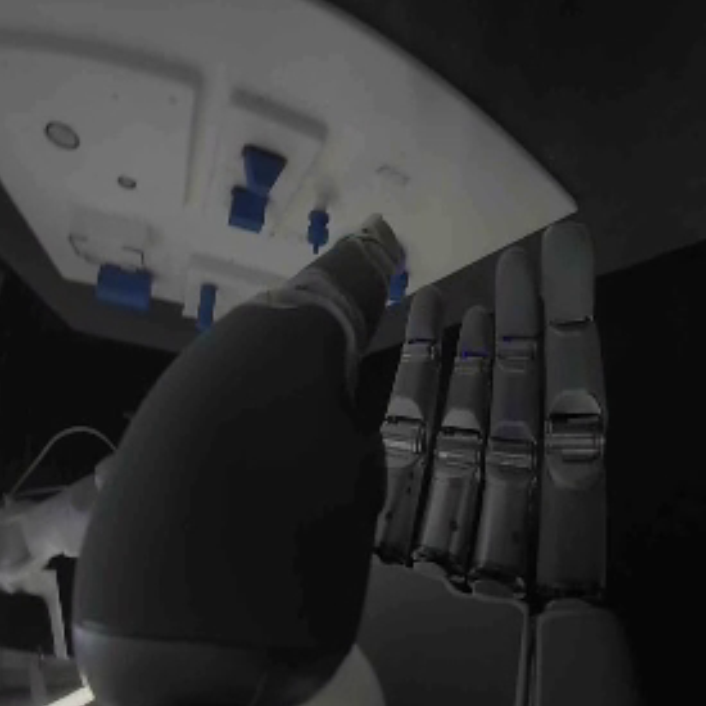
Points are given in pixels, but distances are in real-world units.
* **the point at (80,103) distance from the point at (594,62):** 9.6 inches
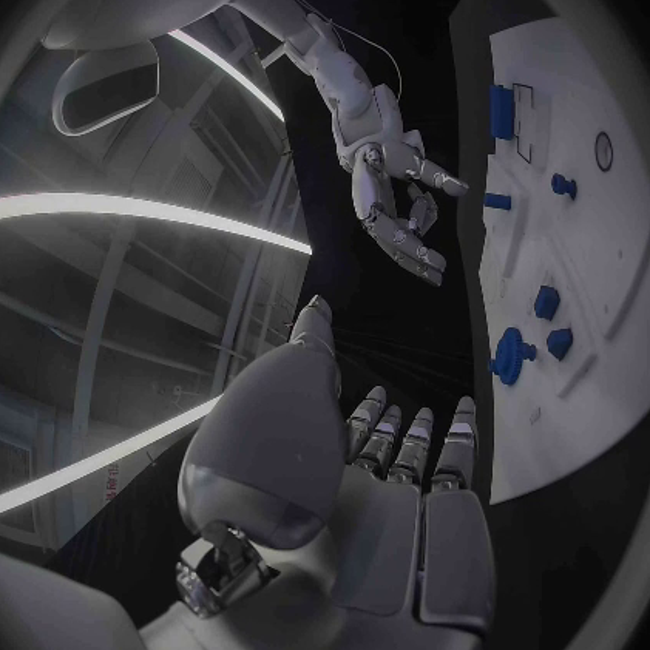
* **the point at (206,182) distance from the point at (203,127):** 25.7 inches
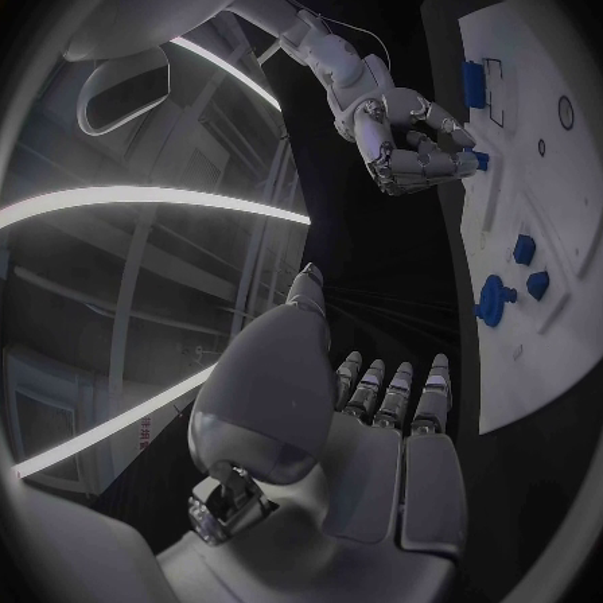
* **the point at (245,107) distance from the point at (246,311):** 108.3 inches
